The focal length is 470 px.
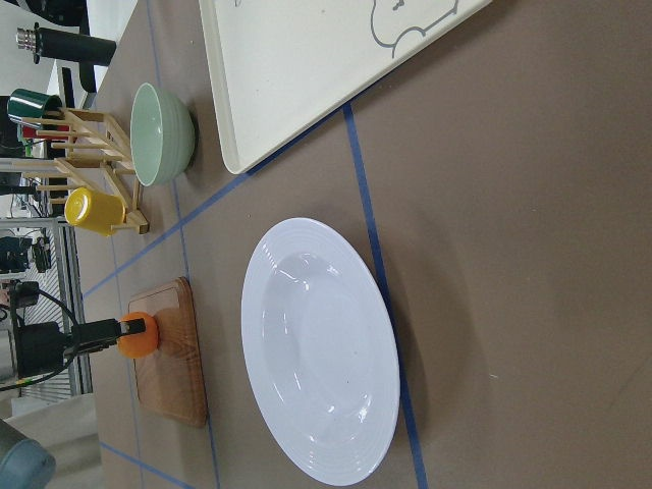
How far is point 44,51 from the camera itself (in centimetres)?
117.5

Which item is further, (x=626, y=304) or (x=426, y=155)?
(x=426, y=155)

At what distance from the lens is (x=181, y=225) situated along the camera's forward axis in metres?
0.695

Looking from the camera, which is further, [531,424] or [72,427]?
[72,427]

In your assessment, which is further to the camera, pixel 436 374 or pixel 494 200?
pixel 436 374

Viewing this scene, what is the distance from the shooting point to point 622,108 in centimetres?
22.9

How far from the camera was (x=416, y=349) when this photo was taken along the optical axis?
0.346m

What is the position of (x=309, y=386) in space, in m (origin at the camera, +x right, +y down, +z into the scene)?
(-0.016, 0.132, 0.433)

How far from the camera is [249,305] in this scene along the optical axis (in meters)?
0.473

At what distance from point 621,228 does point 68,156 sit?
3.358ft

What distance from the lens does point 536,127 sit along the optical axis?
0.264 meters

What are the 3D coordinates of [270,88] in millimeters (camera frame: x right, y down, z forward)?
(-56, -156, 473)

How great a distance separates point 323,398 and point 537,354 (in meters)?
0.206

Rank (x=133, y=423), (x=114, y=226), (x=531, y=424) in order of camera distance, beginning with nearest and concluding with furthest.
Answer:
(x=531, y=424), (x=114, y=226), (x=133, y=423)

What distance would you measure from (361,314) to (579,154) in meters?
0.199

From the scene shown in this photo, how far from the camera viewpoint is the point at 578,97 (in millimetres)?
245

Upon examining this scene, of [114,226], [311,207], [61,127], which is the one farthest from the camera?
[61,127]

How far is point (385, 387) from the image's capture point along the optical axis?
327 mm

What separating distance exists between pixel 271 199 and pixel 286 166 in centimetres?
4.4

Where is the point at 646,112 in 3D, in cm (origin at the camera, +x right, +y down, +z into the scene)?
(15.1, -6.2, 22.1)

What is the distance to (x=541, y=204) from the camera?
0.264m

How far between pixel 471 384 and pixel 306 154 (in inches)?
9.68

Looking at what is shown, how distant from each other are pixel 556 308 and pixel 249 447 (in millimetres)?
435
